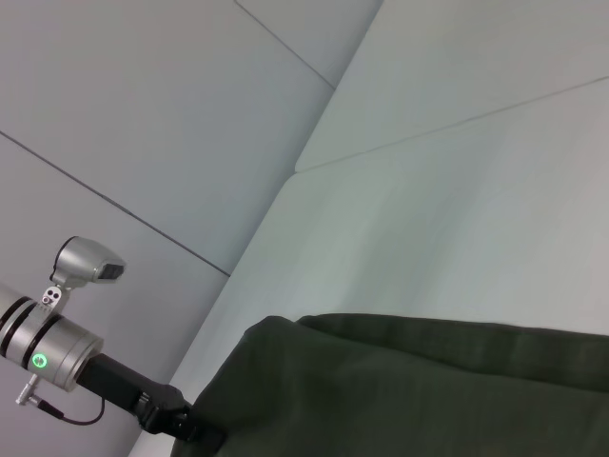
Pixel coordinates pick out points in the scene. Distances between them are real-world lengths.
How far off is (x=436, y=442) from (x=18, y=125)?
72.5 cm

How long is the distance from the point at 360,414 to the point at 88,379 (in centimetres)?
26.7

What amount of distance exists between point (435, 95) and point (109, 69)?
0.498 m

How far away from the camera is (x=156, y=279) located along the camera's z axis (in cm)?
91.8

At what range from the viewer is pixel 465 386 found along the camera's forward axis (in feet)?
1.311

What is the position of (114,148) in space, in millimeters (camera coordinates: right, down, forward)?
(-300, -128, 892)

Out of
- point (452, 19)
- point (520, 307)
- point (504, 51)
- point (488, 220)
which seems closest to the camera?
point (520, 307)

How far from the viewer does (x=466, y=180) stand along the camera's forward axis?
22.23 inches

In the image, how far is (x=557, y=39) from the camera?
22.91 inches

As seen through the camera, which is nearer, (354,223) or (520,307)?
(520,307)

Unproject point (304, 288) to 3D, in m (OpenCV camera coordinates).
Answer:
(-0.007, 0.071, 0.714)

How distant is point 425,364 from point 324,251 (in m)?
0.308

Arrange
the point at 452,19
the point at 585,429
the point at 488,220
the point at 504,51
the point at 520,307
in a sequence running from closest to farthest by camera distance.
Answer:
the point at 585,429
the point at 520,307
the point at 488,220
the point at 504,51
the point at 452,19

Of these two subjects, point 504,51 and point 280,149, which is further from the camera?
point 280,149

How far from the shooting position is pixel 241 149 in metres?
0.996

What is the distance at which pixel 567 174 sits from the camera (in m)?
0.459

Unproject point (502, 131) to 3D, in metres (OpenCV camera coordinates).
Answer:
(0.188, -0.097, 0.564)

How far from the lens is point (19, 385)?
0.821m

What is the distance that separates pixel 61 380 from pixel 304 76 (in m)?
0.705

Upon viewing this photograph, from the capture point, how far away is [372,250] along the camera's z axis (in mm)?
630

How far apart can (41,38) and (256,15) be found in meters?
0.356

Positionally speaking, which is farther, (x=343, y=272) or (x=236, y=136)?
(x=236, y=136)

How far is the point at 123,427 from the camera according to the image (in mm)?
886
